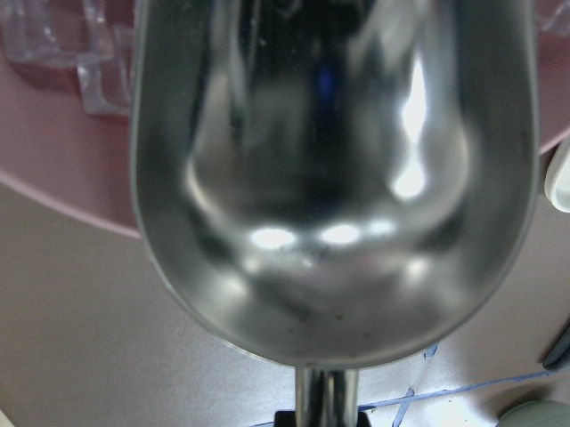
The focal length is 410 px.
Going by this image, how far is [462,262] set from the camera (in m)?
0.107

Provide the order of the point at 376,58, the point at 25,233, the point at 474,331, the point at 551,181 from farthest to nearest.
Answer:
the point at 474,331 > the point at 551,181 > the point at 25,233 > the point at 376,58

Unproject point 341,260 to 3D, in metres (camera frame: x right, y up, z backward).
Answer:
(0.014, -0.012, -0.102)

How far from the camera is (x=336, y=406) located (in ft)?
0.344

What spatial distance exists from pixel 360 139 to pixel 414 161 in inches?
0.60

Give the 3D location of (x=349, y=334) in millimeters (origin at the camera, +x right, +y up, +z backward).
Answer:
(16, -31, -103)

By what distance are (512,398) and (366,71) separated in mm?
525

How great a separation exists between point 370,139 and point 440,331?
0.179 ft

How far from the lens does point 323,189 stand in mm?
101

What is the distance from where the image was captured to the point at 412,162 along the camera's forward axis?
10.3 centimetres

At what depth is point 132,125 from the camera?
0.333 ft

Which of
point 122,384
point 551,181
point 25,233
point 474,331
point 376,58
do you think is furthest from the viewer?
point 474,331

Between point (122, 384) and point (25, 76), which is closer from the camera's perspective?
point (25, 76)

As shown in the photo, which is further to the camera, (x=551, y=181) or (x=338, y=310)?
(x=551, y=181)

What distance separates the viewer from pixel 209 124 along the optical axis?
0.320 feet

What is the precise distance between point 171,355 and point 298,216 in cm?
23.6

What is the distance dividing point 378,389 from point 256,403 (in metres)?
0.119

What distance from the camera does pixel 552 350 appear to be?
0.424 metres

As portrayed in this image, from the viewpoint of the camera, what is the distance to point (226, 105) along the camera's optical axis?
97 millimetres

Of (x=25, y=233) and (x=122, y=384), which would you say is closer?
(x=25, y=233)

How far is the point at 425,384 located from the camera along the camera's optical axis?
16.17 inches

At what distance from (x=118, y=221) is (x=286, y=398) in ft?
0.995

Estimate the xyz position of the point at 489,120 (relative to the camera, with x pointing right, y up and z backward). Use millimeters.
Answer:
(52, 23, -105)
